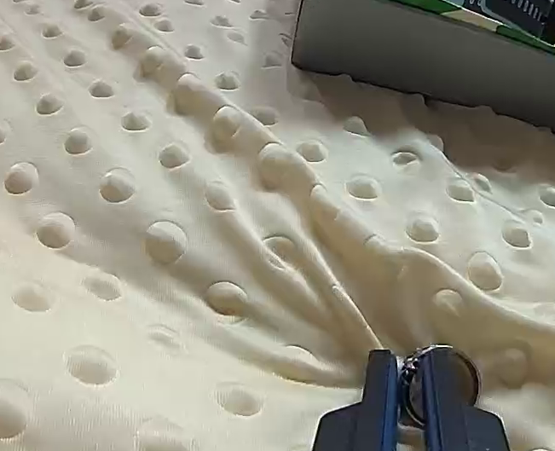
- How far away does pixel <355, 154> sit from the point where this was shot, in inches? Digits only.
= 6.4
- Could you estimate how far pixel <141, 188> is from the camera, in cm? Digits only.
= 14.1
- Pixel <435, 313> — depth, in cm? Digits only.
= 12.4
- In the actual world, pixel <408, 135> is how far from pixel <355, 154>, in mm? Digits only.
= 24
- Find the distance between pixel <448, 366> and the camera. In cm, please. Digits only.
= 10.8
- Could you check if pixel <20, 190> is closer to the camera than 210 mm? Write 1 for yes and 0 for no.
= 1
